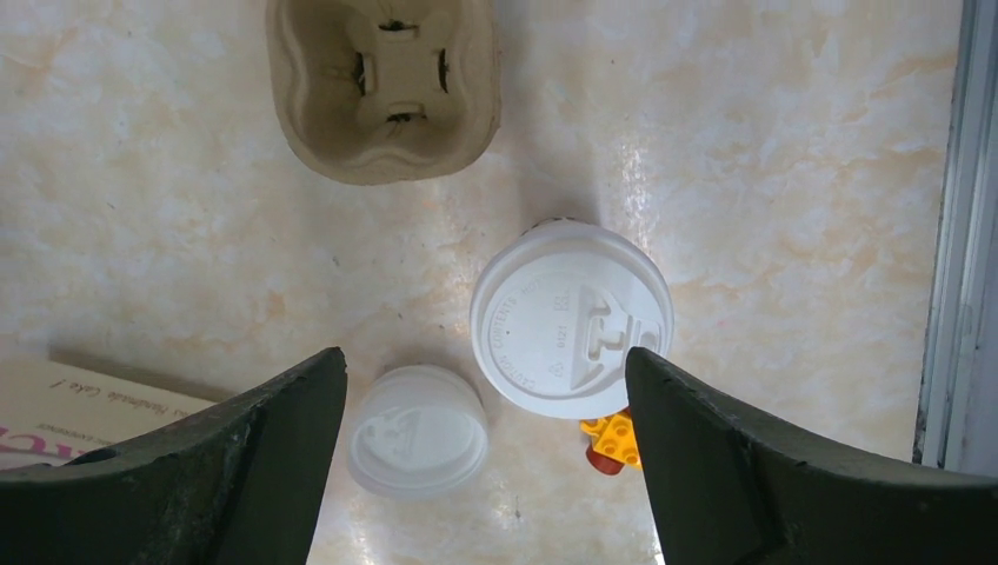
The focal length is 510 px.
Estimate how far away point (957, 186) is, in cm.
29.6
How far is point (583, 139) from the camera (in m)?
0.305
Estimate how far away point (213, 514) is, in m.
0.077
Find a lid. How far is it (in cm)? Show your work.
Position in the image: (420, 432)
Endpoints: (352, 432), (486, 432)
Size in the image = 486 - 352 = 134 px
Real size ≈ 8.6 cm
Depth = focal length * real size / size in the image = 510 * 8.6 / 134 = 32.7 cm
